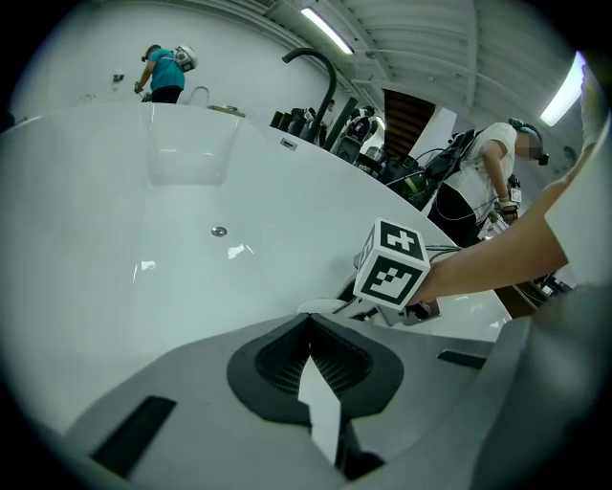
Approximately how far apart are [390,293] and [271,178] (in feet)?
1.743

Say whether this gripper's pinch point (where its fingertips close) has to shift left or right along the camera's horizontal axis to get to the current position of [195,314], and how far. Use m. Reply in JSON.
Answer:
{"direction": "left", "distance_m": 0.296}

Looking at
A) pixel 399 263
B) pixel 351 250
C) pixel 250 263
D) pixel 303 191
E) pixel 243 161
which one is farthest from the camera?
pixel 243 161

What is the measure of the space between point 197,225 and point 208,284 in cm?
28.8

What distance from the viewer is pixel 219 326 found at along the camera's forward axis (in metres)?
0.310

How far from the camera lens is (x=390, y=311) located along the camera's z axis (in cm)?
19.6

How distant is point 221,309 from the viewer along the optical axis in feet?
1.133

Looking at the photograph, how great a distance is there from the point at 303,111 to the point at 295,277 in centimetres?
62.2

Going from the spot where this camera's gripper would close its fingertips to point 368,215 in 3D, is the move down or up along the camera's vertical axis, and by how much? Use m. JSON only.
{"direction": "up", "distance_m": 0.118}

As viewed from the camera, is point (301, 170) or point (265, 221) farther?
point (265, 221)

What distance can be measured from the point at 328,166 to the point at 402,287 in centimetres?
33.5

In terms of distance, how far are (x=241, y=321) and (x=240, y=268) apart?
0.601ft

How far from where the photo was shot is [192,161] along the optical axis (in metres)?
0.668

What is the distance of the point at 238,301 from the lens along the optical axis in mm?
385

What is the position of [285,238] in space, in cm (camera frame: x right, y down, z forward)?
(-7.2, -2.3, 47.7)

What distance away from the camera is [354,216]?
32.0 cm

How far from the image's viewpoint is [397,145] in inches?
135.64

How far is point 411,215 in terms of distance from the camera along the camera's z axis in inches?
9.49

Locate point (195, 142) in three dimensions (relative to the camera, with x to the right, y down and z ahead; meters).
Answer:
(-0.670, -0.622, 0.631)

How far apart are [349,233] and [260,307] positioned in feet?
1.074

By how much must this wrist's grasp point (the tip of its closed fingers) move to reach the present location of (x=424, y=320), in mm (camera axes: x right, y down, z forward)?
(171, 61, 63)

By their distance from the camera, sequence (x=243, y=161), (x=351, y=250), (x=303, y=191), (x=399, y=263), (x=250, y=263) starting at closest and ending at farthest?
(x=399, y=263) < (x=351, y=250) < (x=303, y=191) < (x=250, y=263) < (x=243, y=161)

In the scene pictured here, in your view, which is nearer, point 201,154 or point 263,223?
point 263,223

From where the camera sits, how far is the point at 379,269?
0.143 metres

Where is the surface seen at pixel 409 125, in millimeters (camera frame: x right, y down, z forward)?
(2606, -3048, 2589)

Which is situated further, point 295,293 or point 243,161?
point 243,161

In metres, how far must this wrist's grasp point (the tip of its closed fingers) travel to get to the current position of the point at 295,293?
0.377
